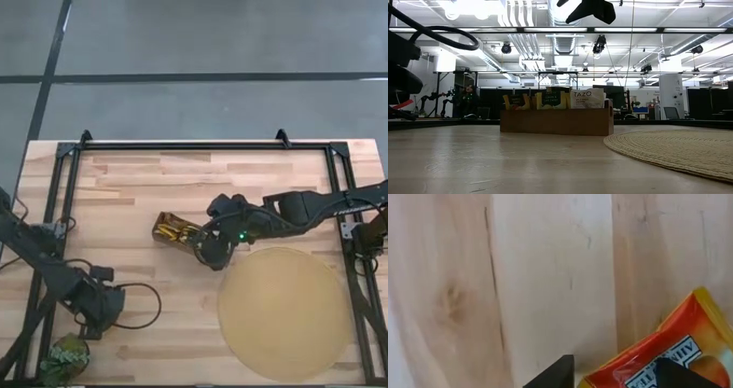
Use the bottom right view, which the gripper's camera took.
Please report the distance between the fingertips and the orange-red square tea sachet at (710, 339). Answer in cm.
3.9
